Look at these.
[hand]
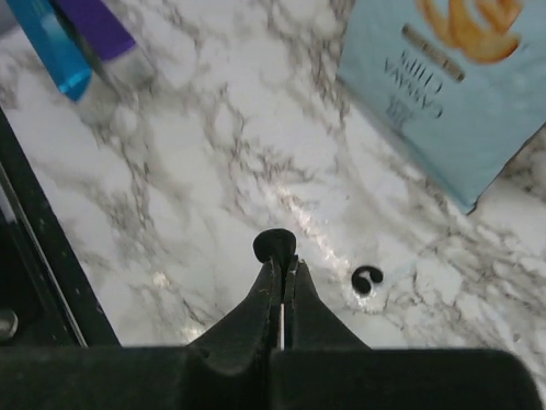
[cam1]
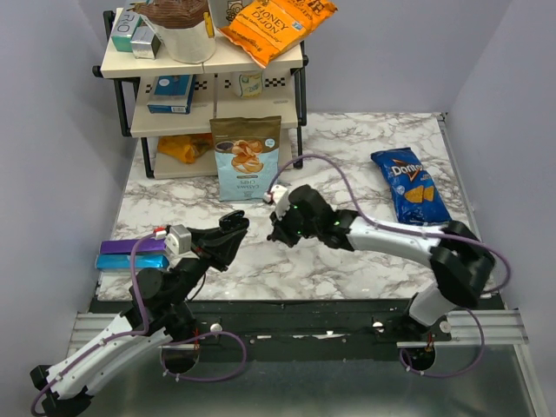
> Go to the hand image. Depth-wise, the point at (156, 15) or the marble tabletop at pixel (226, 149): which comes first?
Should be the marble tabletop at pixel (226, 149).
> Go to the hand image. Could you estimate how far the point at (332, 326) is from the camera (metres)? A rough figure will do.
Approximately 0.09 m.
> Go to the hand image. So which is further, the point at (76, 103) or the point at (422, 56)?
The point at (76, 103) is further.
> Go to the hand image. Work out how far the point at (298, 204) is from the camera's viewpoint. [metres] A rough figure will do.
It's about 0.40 m away.
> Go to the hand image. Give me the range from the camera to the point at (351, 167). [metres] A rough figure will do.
Maybe 0.41 m.
